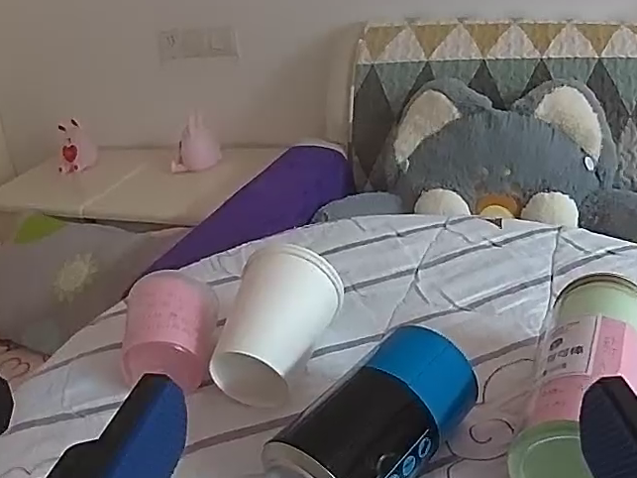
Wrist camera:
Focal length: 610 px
**Question:** To stop the blue lid from being pushed sideways into the pink translucent plastic cup @ (166, 330), which side of the blue lid should a stopper go on, left or right, as the camera sees it?
**Answer:** Left.

**Question:** If the gripper always grabs whichever remaining object is closest to the camera, would it grab the pink translucent plastic cup @ (166, 330) earlier than the grey plush cat?
**Answer:** Yes.

**Question:** A robot reported the grey plush cat as the more distant object compared with the white paper cup @ (278, 325). Was that report accurate?
**Answer:** Yes.

**Question:** Suppose the pink translucent plastic cup @ (166, 330) stays put and the blue lid is blown away from it. Would the blue lid drift to the right in the photo?
**Answer:** Yes.

**Question:** Suppose someone mistakenly exchanged the positions of the grey plush cat and the white paper cup @ (278, 325). Would the grey plush cat end up on the right or left of the white paper cup @ (278, 325) from this camera's view?
**Answer:** Left.

**Question:** To hold on to the grey plush cat for as long as possible while panning, which way should the camera go, left or right?
**Answer:** Right.

